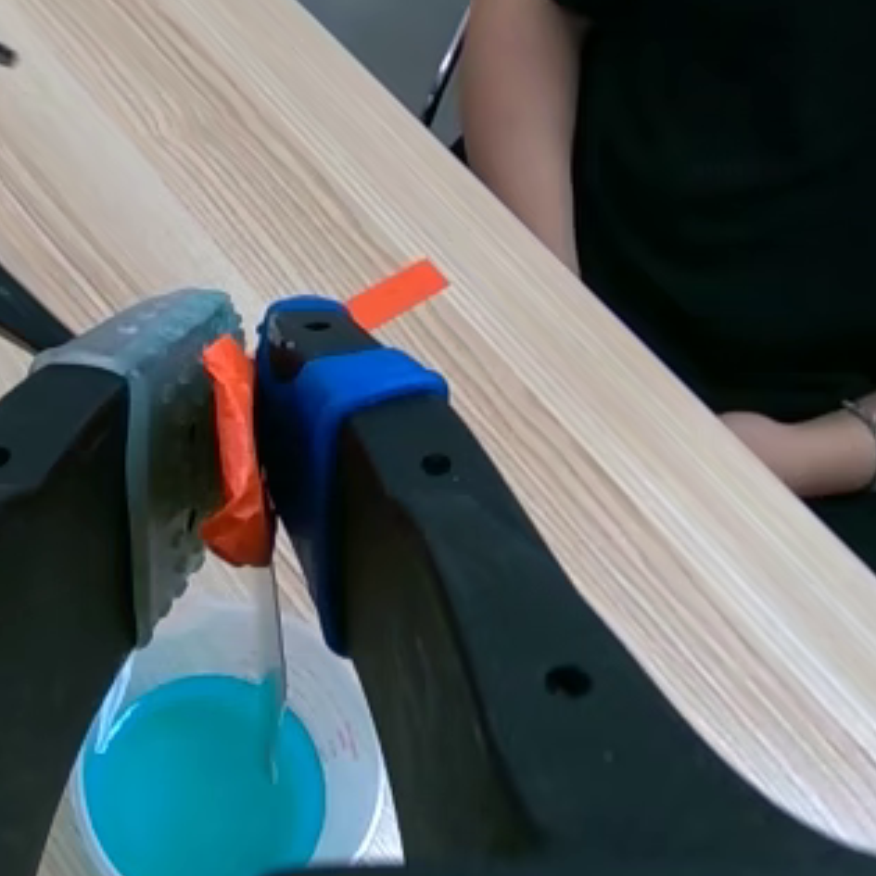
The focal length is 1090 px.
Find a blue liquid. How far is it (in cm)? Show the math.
Position in the image: (190, 818)
Edge pixels: (116, 869), (296, 719)
Apparent size = sqrt((296 - 116)^2 + (869 - 719)^2) = 234 px
Physical size: about 7.6 cm
Distance from the camera = focal length * physical size / apparent size = 1090 * 7.6 / 234 = 35.4 cm
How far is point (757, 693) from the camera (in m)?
0.458
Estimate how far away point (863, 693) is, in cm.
46.8
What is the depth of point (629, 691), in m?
0.065
